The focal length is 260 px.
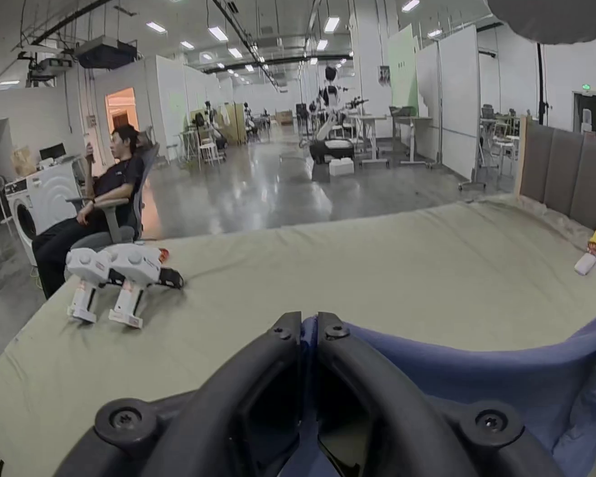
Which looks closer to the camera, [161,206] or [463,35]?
[463,35]

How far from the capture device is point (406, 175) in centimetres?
306.8

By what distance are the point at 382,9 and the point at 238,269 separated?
6.535m

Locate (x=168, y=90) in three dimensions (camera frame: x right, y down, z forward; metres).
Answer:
(-3.450, -3.723, 5.380)

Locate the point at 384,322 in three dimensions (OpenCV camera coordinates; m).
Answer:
(0.177, 0.179, 0.503)

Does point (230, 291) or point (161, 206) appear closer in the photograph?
point (230, 291)

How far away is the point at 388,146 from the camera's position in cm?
470.3

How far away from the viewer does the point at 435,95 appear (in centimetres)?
282.9

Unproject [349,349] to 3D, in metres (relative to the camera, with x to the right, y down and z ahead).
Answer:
(0.017, 0.038, 0.081)

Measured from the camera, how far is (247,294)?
636mm

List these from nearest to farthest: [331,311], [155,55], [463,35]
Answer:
[331,311] → [463,35] → [155,55]

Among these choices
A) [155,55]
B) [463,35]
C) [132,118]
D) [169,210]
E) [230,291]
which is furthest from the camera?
[132,118]

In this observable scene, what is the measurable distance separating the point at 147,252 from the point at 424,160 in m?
3.904

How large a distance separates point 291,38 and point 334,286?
787.5 cm

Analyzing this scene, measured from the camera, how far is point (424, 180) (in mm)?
2797

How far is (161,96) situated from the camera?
5.198 metres

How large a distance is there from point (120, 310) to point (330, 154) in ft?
11.961

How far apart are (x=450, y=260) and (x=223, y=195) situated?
2.980 metres

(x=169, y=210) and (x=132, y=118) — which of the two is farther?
(x=132, y=118)

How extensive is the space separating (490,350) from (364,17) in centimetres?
650.3

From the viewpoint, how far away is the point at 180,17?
4599 mm

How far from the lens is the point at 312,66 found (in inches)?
228.56

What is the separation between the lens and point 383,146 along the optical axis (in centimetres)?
475.1
